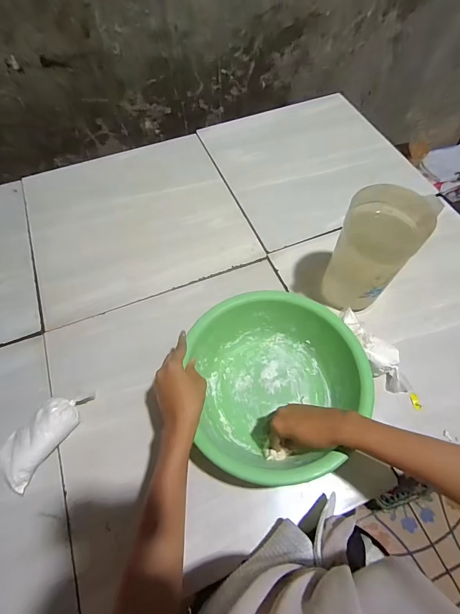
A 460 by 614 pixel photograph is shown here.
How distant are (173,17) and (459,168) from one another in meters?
1.76

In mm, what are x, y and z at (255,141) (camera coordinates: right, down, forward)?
(73, -474, 930)

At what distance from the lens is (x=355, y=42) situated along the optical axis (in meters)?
1.27

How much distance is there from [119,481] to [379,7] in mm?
1719

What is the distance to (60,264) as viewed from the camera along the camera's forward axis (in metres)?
0.70

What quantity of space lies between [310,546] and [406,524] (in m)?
1.09

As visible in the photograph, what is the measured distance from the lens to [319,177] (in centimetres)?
78.7

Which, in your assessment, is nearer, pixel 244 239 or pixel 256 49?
pixel 244 239

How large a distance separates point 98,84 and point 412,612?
1396 millimetres

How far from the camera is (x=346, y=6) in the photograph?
1162 millimetres

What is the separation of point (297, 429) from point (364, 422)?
86 millimetres

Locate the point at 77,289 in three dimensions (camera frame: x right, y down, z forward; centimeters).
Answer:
(-32.3, -3.6, 68.7)

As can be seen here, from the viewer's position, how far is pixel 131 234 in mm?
754

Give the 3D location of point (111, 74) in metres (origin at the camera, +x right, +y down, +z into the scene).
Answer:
(-0.385, -0.756, 1.069)

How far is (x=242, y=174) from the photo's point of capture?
864mm

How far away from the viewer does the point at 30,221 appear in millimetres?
797

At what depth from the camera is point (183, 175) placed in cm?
86.1

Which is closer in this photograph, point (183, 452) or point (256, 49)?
point (183, 452)

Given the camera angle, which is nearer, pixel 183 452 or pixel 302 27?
pixel 183 452

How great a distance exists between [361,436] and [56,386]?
51.9 cm

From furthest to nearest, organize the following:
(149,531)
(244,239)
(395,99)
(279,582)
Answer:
(395,99)
(244,239)
(149,531)
(279,582)

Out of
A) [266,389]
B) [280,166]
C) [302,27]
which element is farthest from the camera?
[302,27]

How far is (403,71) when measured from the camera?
143.7 centimetres
